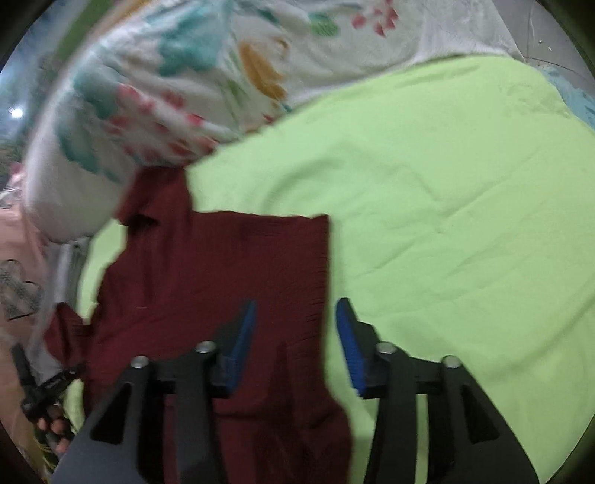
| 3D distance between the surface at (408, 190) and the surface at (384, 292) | 4 in. |
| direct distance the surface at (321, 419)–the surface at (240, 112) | 17 in. |
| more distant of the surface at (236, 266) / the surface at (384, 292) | The surface at (236, 266). |
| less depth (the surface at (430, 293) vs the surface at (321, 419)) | The surface at (321, 419). |
